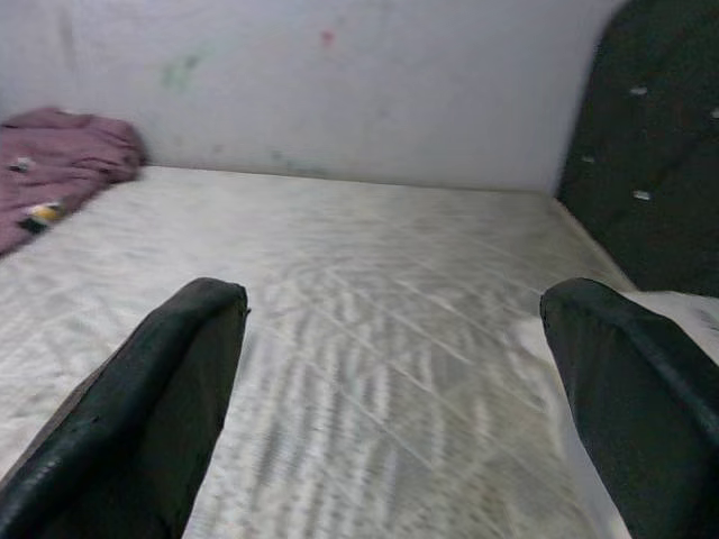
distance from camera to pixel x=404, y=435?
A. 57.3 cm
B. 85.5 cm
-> A
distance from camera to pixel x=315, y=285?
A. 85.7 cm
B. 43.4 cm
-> A
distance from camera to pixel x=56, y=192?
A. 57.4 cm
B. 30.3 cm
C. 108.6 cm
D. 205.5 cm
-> C
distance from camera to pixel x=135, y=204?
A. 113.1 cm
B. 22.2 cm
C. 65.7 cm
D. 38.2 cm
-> A
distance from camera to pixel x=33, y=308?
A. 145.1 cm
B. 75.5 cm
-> B
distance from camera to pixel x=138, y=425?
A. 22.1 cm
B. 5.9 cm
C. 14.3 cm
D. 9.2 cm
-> B
